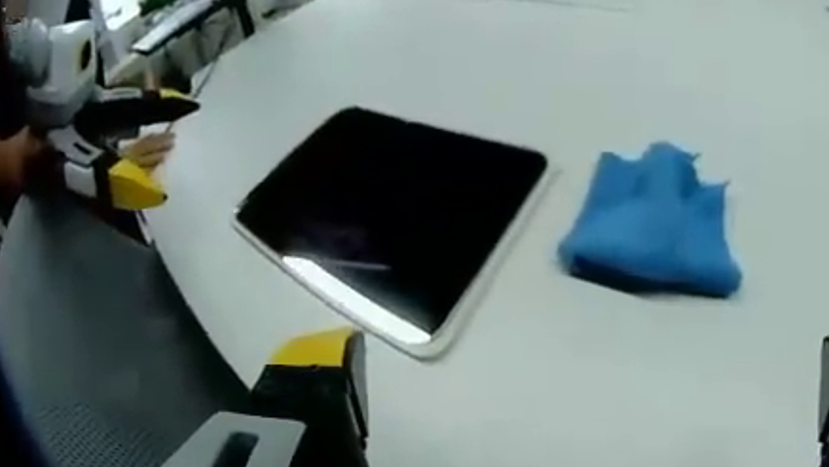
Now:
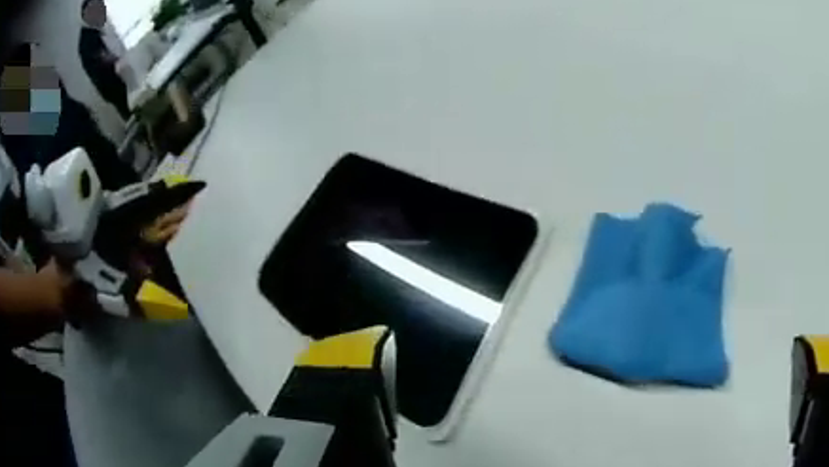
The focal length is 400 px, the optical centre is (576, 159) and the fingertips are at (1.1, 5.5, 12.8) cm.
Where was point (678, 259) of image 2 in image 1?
[683, 184]
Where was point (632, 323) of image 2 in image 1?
[645, 230]
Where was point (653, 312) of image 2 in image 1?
[664, 222]
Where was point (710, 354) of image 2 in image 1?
[722, 259]
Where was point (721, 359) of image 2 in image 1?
[733, 266]
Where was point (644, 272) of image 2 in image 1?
[652, 193]
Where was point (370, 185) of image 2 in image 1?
[372, 131]
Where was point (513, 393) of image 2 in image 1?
[519, 301]
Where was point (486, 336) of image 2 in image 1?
[493, 251]
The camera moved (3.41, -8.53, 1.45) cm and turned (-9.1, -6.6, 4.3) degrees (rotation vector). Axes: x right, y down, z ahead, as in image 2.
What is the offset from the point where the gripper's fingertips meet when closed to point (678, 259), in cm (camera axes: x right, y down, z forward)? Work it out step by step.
Same point in image 1: (683, 184)
Lens distortion: small
With the camera's turn undone = (683, 184) rotated by (9.1, 6.6, -4.3) degrees = (734, 110)
Disparity in y = 110 − 259 = -149 px
Pixels from centre = 110 − 159 = -49 px
Depth = (focal length × move down − pixels from centre × move ahead) / disparity = (400 × (-8.53) − (-49) × 1.45) / (-149) = (-3412 − (-71.05)) / (-149) = -3340.95 / (-149) = 22.4 cm
Right of the camera ≈ 6.0 cm
Down from the camera ≈ 5.9 cm
Offset = (right, down, depth) − fingertips = (6.0, 5.9, 22.4) − (1.1, 5.5, 12.8) = (4.9, 0.4, 9.6) cm
If I closed now, would that point be between the fingertips? no
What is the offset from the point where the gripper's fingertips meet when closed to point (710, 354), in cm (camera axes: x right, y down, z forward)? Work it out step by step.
Same point in image 1: (722, 259)
Lens distortion: too large to triangulate
Depth ≈ 18.0 cm
Right of the camera ≈ 6.9 cm
Down from the camera ≈ 10.0 cm
Offset = (right, down, depth) − fingertips = (6.9, 10.0, 18.0) − (1.1, 5.5, 12.8) = (5.8, 4.5, 5.2) cm
If I closed now, would that point be between the fingertips? no
